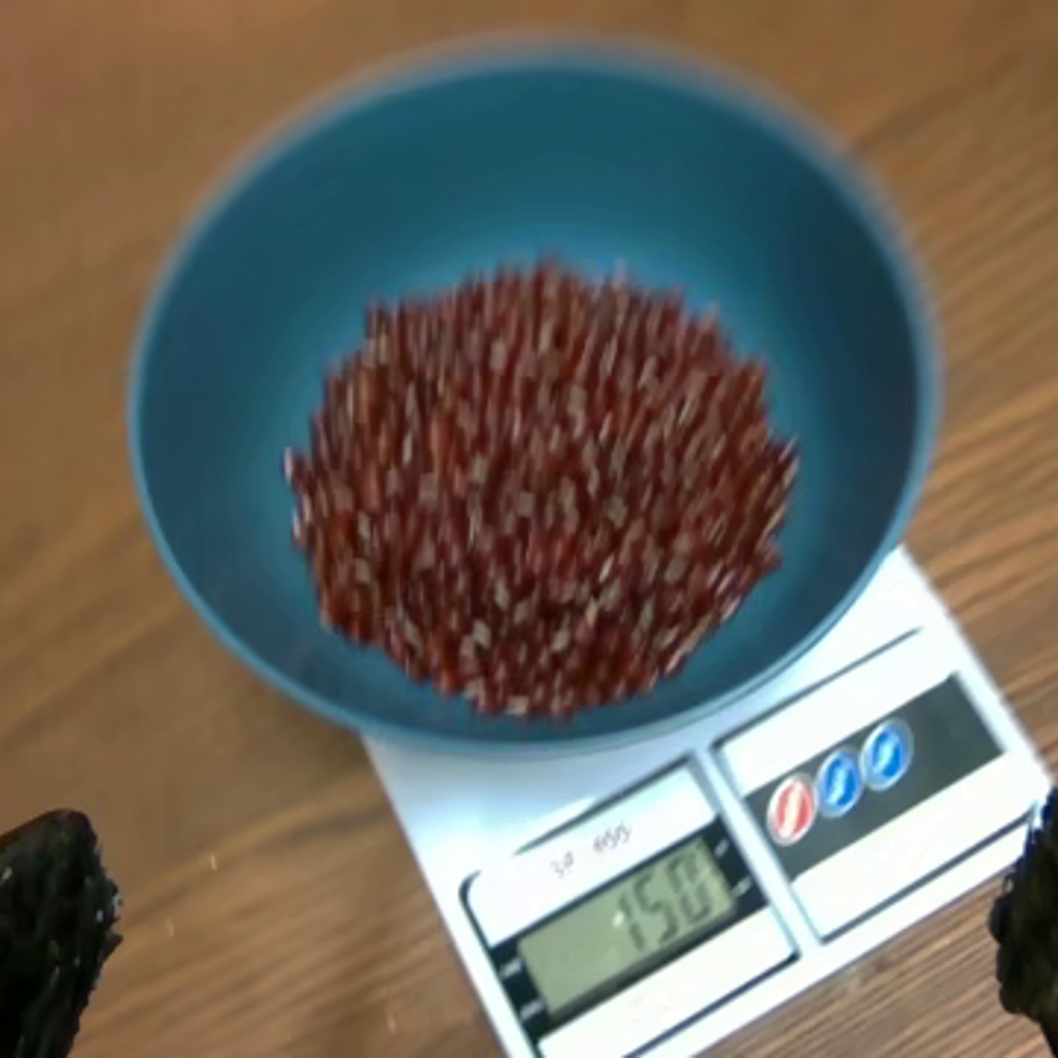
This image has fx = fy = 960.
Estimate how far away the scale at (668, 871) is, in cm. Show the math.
Physical size ~ 15.6 cm
Opposite edges: (448, 927), (1014, 722)
Size in pixels = sqrt((1014 - 448)**2 + (927 - 722)**2) = 602 px
Depth = focal length * physical size / size in pixels = 960 * 15.6 / 602 = 24.9 cm
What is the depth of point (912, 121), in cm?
35.2
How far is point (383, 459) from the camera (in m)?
0.245
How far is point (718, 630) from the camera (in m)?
0.233
